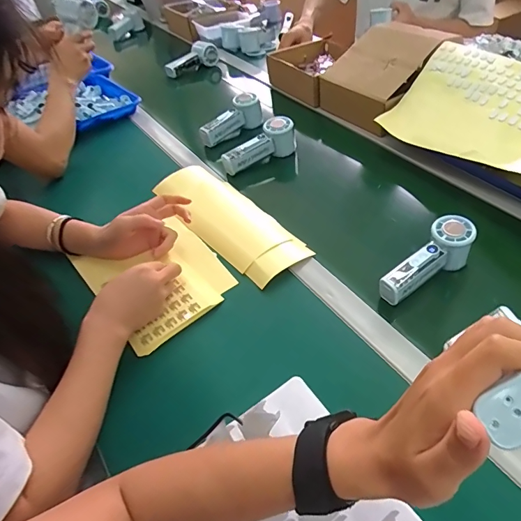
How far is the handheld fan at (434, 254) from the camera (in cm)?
54.1
